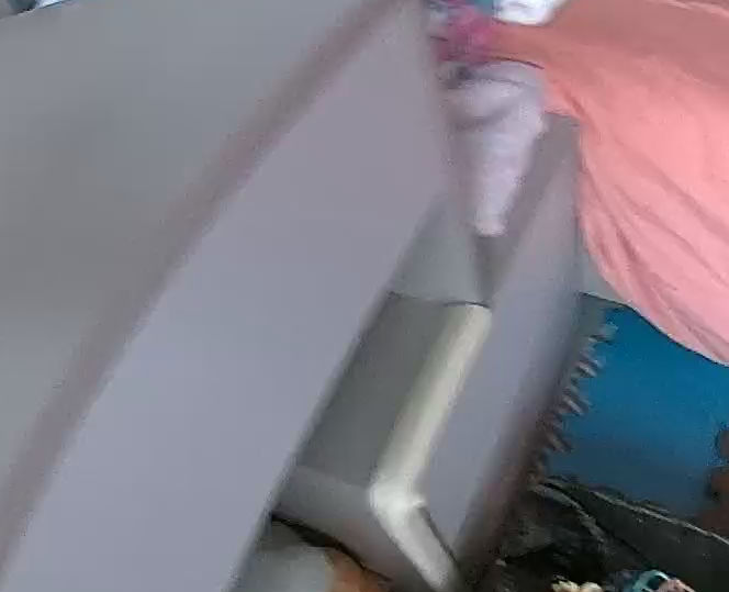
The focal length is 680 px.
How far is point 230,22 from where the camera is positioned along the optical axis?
0.342 m

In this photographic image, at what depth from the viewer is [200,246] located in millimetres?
263

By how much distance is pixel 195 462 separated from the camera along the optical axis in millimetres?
289

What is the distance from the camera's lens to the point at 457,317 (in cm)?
56.7

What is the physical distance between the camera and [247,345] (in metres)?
0.306

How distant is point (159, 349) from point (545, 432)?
0.768 m

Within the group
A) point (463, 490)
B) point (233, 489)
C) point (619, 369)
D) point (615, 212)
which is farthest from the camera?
point (619, 369)

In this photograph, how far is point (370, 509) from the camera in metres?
0.510

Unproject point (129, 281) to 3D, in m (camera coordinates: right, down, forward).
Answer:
(-0.085, -0.008, 0.234)

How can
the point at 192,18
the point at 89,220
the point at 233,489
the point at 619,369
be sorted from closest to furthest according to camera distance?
the point at 89,220 < the point at 233,489 < the point at 192,18 < the point at 619,369

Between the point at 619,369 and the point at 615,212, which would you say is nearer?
the point at 615,212

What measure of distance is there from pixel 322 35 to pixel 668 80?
19.70 inches

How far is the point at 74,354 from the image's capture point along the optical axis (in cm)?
21.8

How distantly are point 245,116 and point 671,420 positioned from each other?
0.819 meters

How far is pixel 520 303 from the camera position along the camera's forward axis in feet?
2.225

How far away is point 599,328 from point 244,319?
0.827 meters

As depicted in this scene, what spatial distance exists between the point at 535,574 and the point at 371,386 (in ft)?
0.977

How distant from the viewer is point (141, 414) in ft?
0.824

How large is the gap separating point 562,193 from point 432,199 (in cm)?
33.1

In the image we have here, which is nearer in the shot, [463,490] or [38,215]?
[38,215]

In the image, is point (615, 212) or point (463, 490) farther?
point (615, 212)

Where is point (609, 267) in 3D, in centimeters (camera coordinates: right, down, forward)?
(30.7, -4.4, 81.8)

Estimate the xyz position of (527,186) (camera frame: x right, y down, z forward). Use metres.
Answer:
(0.158, -0.113, 0.659)
